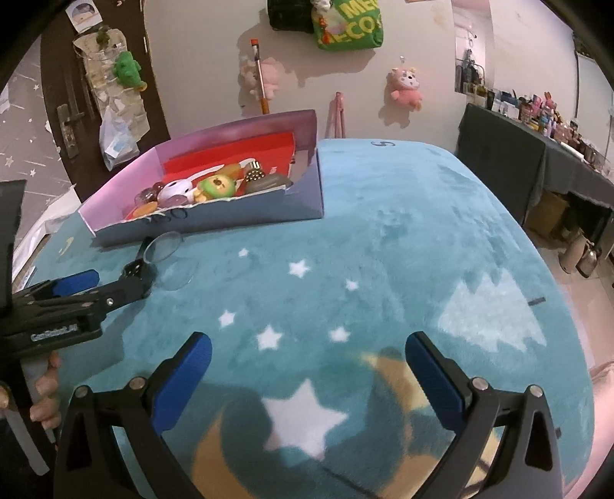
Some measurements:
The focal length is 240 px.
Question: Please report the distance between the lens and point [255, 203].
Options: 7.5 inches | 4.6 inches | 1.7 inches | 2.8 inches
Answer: 7.5 inches

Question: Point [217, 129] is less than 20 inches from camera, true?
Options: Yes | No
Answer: Yes

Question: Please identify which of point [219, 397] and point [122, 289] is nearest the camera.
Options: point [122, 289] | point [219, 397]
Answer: point [219, 397]

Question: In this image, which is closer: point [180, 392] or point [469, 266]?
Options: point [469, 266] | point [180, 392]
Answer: point [180, 392]

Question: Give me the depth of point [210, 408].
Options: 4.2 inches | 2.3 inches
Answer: 4.2 inches

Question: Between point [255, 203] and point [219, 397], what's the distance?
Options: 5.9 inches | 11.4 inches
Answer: 5.9 inches

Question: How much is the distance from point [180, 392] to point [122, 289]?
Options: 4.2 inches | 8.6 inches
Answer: 4.2 inches

